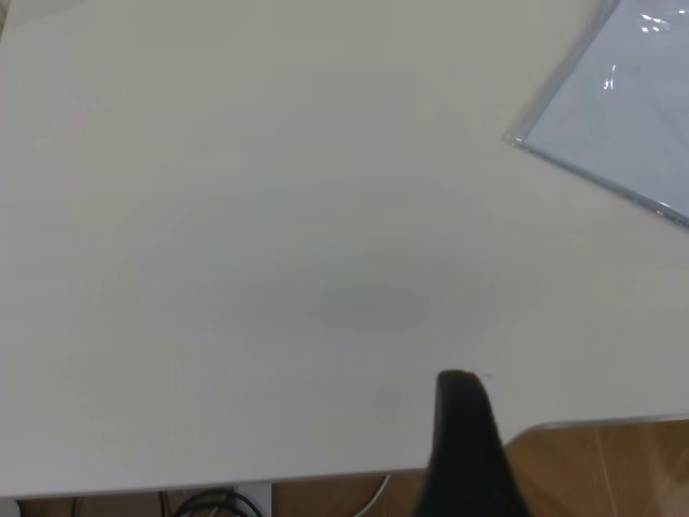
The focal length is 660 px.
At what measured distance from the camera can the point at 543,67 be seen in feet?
1.930

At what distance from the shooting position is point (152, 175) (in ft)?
1.821

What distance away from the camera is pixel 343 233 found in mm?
527

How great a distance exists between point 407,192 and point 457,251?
0.217ft

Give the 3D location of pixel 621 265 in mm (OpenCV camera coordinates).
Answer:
(207, -1, 509)

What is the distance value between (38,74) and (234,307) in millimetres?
300

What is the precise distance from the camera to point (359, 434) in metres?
0.458

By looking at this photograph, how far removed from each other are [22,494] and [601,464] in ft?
3.229

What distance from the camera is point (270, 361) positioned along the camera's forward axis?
48.3cm

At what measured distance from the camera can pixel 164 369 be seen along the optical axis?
1.582 feet

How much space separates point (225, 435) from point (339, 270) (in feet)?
0.487

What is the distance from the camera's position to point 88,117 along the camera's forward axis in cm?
58.1

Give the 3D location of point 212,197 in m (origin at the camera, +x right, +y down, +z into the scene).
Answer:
(-0.115, -0.057, 0.544)

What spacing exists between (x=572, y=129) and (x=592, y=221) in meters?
0.086

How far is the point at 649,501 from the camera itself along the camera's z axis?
3.746 feet

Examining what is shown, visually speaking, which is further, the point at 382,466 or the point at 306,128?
the point at 306,128

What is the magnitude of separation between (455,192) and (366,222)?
78 mm

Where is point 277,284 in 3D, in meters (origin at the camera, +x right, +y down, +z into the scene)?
(-0.058, 0.014, 0.510)

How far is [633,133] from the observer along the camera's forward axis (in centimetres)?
55.6

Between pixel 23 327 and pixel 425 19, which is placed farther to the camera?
pixel 425 19
